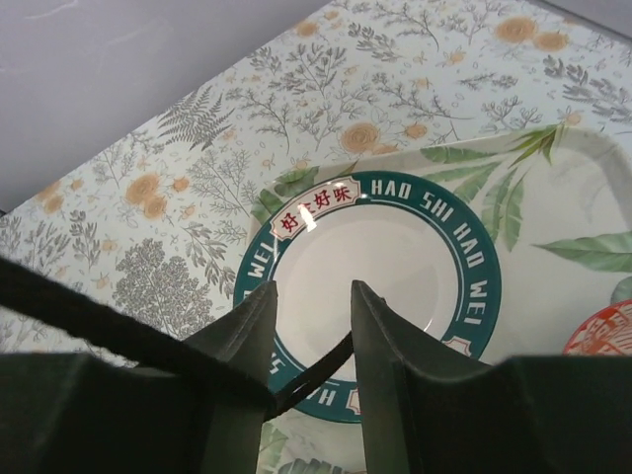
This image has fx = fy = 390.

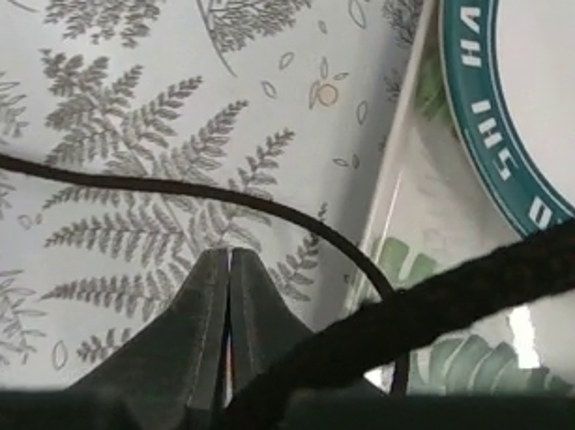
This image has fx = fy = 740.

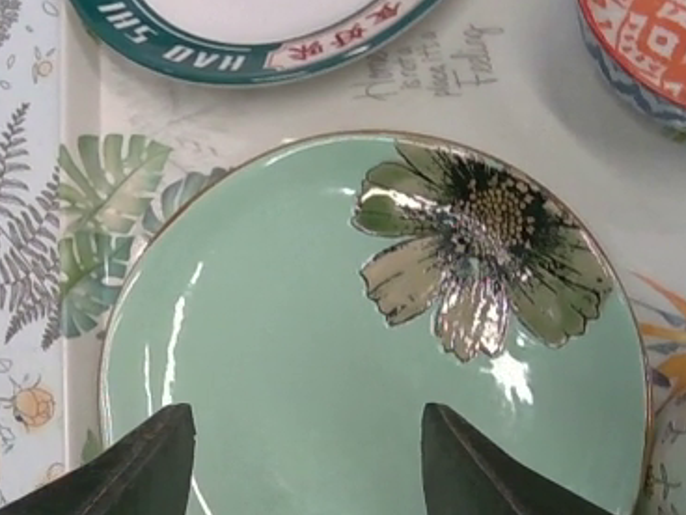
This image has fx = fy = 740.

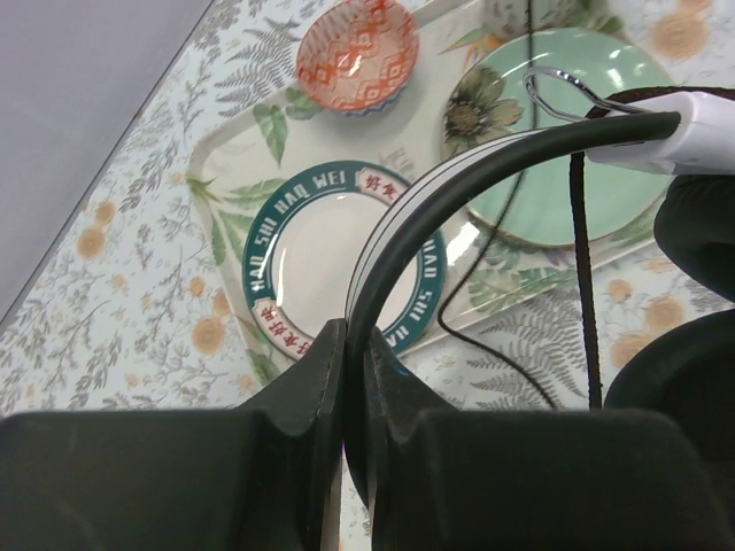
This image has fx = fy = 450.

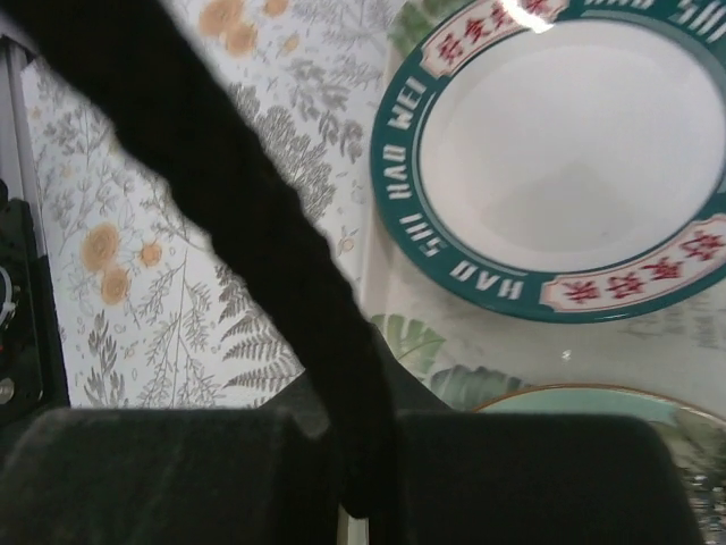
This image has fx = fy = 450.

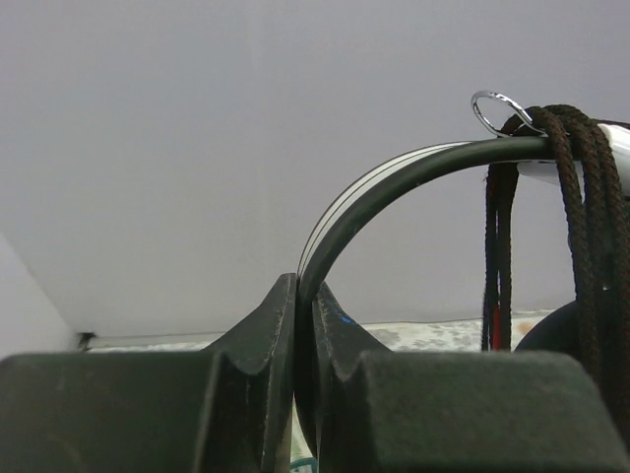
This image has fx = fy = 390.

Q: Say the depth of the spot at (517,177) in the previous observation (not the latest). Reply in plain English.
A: As far as I can tell, the spot at (517,177) in the previous observation (not the latest) is 23.9 cm from the camera.
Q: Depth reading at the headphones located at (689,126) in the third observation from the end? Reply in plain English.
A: Looking through the camera, the headphones located at (689,126) in the third observation from the end is about 11.4 cm away.
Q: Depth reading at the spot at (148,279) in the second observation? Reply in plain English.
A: The camera sees the spot at (148,279) in the second observation at a depth of 25.0 cm.
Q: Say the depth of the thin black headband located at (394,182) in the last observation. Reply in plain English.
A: Relative to the camera, the thin black headband located at (394,182) in the last observation sits at a depth of 12.0 cm.
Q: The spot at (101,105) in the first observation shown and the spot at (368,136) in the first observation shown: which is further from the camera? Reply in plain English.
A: Between the spot at (101,105) in the first observation shown and the spot at (368,136) in the first observation shown, the one lying at greater depth is the spot at (101,105) in the first observation shown.
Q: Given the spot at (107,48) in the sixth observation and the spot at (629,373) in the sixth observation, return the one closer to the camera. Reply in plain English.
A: Of the spot at (629,373) in the sixth observation and the spot at (107,48) in the sixth observation, the one nearer the lens is the spot at (629,373) in the sixth observation.
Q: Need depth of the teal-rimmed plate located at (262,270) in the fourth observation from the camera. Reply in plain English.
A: The z-distance from the camera to the teal-rimmed plate located at (262,270) in the fourth observation is 45.3 cm.
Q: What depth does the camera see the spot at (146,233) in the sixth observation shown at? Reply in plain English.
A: The spot at (146,233) in the sixth observation shown is at a depth of 59.2 cm.
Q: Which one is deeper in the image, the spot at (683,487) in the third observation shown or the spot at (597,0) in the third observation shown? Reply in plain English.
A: As for the spot at (597,0) in the third observation shown and the spot at (683,487) in the third observation shown, the farther away is the spot at (597,0) in the third observation shown.
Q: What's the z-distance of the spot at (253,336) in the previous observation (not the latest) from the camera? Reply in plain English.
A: Relative to the camera, the spot at (253,336) in the previous observation (not the latest) sits at a depth of 28.7 cm.
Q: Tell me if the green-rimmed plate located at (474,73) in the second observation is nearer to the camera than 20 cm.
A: no
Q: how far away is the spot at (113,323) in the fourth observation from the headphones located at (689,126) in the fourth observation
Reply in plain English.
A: The direct distance between the headphones located at (689,126) in the fourth observation and the spot at (113,323) in the fourth observation works out to 55.5 cm.
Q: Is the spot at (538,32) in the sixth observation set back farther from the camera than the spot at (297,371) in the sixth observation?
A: yes
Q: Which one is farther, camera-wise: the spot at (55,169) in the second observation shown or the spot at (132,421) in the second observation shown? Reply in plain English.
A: In terms of distance to the camera, between the spot at (55,169) in the second observation shown and the spot at (132,421) in the second observation shown the larger belongs to the spot at (55,169) in the second observation shown.
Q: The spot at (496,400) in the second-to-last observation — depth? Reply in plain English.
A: The image puts the spot at (496,400) in the second-to-last observation at a depth of 20.2 cm.
